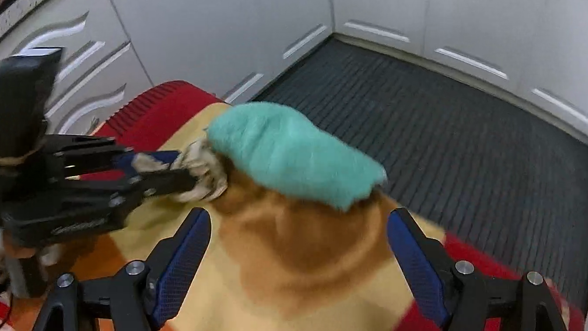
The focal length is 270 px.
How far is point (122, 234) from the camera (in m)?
0.190
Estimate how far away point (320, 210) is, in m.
0.182
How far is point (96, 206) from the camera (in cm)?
11.6
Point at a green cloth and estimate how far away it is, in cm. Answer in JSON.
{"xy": [269, 141], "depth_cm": 17.6}
